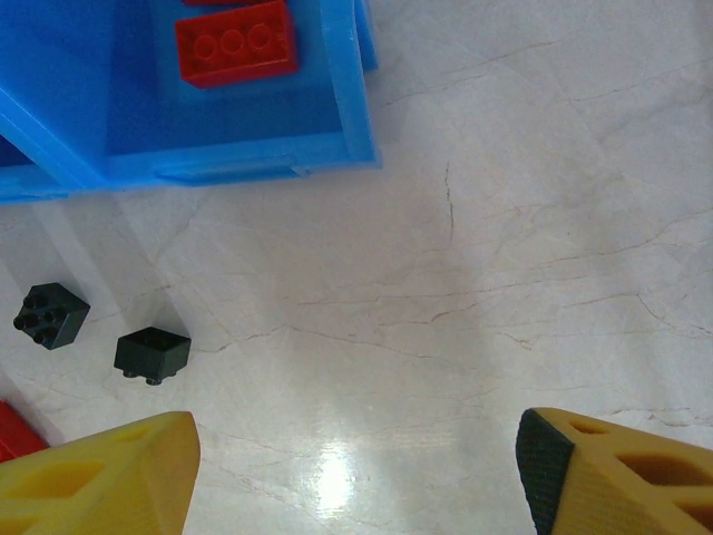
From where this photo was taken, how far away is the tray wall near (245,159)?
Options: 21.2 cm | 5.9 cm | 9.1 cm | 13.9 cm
21.2 cm
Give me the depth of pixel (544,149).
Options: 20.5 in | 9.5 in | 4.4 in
9.5 in
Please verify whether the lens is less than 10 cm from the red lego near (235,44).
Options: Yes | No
No
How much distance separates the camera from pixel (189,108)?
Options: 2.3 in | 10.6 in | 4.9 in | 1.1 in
10.6 in
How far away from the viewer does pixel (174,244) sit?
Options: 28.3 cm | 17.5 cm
28.3 cm
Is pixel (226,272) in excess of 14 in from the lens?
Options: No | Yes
No
